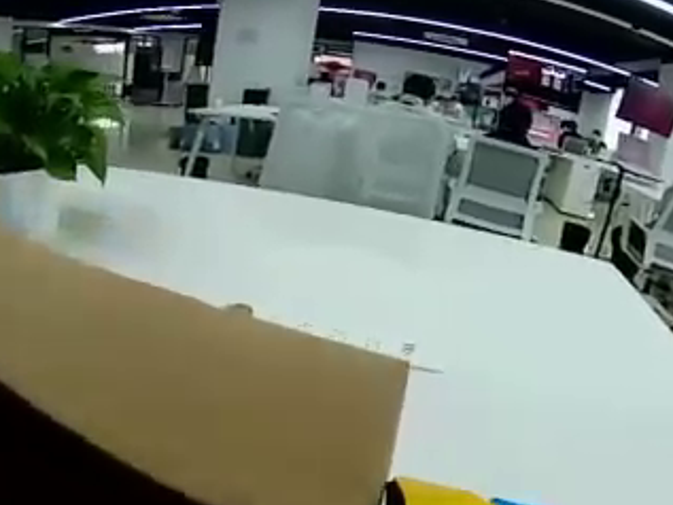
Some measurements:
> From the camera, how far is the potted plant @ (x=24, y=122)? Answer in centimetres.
Approximately 54.9cm
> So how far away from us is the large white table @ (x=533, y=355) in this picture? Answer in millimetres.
Approximately 528mm
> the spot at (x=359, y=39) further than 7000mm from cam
No
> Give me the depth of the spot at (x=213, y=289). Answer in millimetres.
Approximately 582mm
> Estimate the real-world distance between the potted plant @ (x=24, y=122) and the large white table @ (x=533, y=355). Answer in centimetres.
Approximately 81.3cm
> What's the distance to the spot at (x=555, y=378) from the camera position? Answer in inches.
Approximately 18.9in
